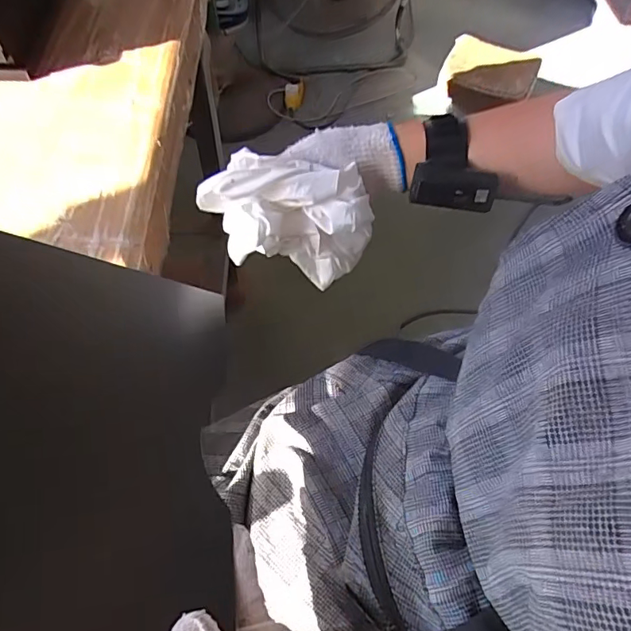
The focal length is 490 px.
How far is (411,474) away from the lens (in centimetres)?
33.8

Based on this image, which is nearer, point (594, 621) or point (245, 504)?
point (594, 621)

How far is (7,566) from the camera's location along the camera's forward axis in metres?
0.527

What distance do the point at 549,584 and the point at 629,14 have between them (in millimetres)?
2429

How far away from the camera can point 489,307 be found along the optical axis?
29.0 cm

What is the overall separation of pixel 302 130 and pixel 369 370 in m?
1.616

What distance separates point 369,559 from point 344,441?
0.322 feet

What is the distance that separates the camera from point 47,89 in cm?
55.6

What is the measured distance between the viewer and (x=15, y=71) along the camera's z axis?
21.73 inches

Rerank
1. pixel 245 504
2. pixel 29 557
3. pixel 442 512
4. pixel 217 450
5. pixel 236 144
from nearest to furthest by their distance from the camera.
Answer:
pixel 442 512
pixel 245 504
pixel 217 450
pixel 29 557
pixel 236 144

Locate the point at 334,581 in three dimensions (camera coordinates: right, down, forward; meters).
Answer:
(0.014, 0.194, 0.351)

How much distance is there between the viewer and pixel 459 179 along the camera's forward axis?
0.404 meters

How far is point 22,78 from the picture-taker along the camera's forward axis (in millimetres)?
559

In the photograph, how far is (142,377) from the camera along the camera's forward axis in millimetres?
590

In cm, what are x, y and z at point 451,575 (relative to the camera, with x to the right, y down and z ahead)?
(8.2, 15.7, 29.1)

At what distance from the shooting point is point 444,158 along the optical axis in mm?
423

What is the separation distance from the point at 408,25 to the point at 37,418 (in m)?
2.209

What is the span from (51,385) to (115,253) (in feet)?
0.721

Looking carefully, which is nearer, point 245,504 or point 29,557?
point 245,504

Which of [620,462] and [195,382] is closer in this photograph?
[620,462]

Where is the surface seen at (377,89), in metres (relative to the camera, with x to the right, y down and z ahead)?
(0.258, -0.933, 2.043)

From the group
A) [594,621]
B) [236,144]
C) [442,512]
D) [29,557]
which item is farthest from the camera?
[236,144]

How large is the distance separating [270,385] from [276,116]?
1.675m
